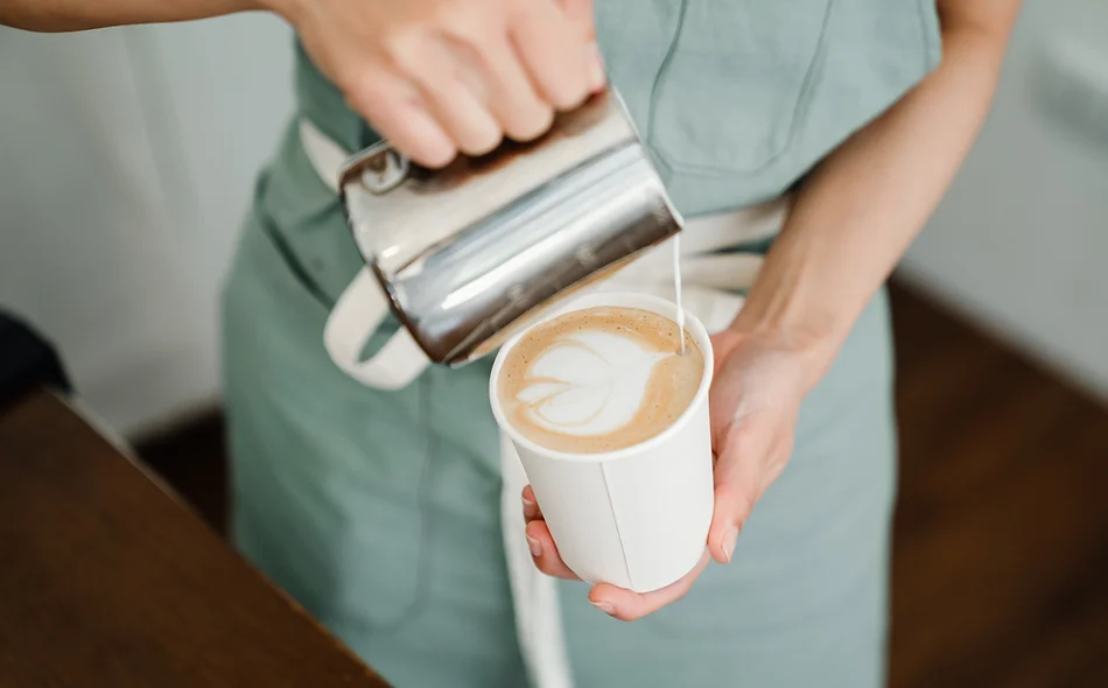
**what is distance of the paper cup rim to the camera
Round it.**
65 centimeters

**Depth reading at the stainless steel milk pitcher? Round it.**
59 centimeters

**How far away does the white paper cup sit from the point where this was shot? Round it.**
59 centimeters

